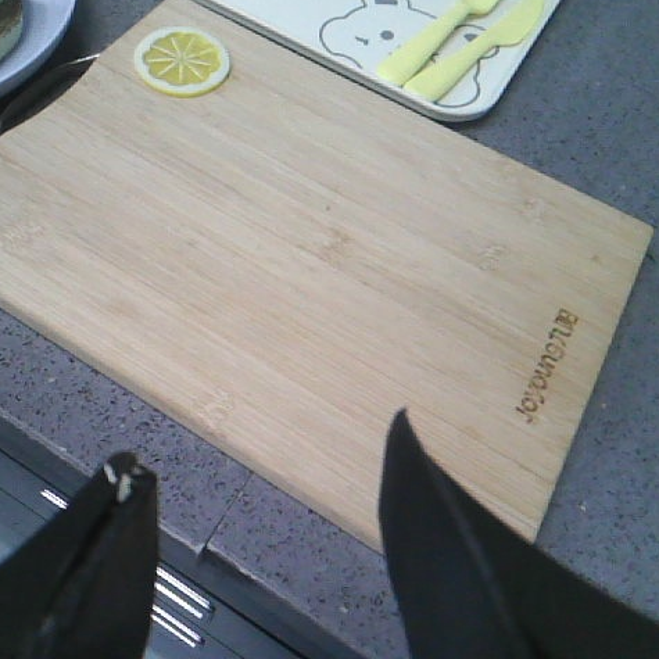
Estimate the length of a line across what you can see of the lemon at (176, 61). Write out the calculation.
Actual size ≈ 5.6 cm
Endpoints: (135, 61), (229, 61)
Size in pixels = 229 − 135 = 94 px
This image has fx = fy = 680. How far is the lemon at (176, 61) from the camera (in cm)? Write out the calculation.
Distance = focal length × actual size / size in pixels = 680 × 5.6 / 94 = 40.5 cm
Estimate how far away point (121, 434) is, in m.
0.311
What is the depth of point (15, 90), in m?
0.414
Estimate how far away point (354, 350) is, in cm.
32.6
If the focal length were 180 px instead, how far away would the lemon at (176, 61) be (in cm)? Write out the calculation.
Distance = focal length × actual size / size in pixels = 180 × 5.6 / 94 = 10.7 cm
